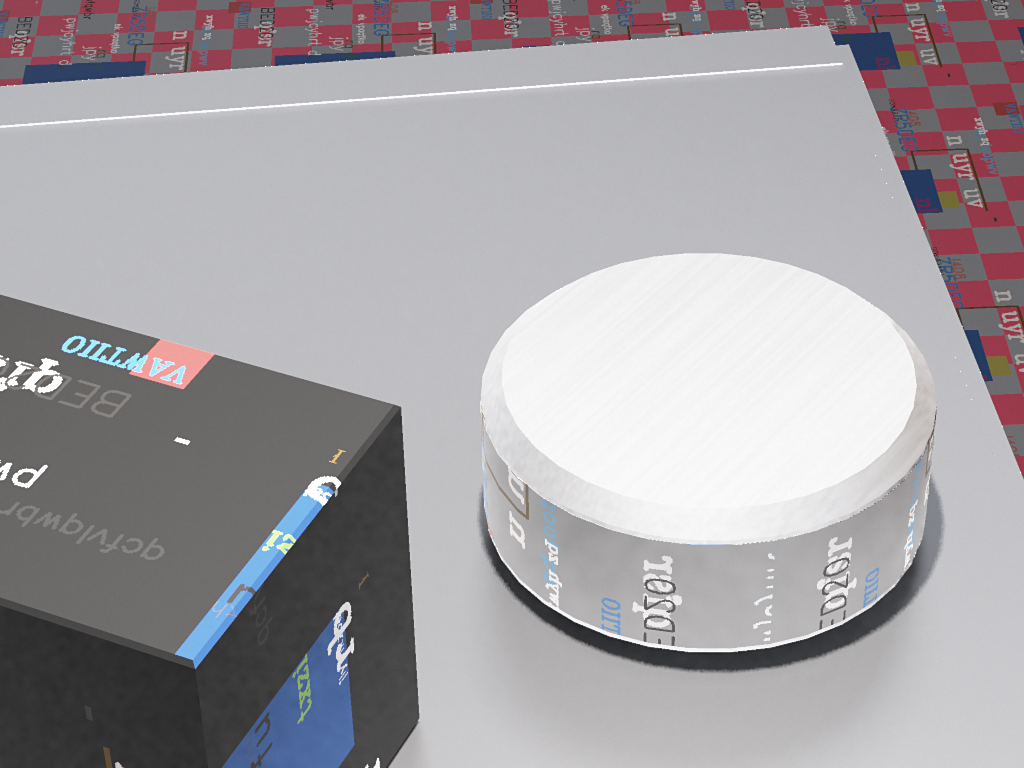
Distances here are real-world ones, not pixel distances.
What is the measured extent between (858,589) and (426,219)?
0.523ft

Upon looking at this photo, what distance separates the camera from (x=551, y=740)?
471 millimetres

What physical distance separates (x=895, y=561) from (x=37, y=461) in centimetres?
16.3

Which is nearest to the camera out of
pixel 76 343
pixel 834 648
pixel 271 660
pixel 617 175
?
pixel 271 660

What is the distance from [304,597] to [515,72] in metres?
0.259

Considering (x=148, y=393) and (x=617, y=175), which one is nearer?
(x=148, y=393)

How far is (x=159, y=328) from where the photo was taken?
0.568 m

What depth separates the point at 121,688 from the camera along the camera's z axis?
394 mm

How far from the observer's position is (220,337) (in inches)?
22.27

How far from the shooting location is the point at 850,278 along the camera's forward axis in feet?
1.895

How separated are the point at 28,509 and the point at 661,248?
213 millimetres

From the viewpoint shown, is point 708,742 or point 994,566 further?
point 994,566

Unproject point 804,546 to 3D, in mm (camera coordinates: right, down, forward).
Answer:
(52, 29, 469)

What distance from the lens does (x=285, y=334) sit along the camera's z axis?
0.566 metres

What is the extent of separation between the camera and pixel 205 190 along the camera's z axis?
60.9cm

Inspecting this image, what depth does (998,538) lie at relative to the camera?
1.674ft

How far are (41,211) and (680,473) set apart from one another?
0.647 feet

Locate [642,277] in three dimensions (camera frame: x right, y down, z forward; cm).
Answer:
(2.5, -2.1, 52.0)

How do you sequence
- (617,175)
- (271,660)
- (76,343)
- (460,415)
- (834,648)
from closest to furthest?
1. (271,660)
2. (76,343)
3. (834,648)
4. (460,415)
5. (617,175)

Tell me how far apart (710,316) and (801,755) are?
0.090 meters

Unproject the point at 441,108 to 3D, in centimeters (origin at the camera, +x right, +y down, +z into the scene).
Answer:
(-1.7, -6.6, 63.5)

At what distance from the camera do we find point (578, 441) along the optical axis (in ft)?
1.577
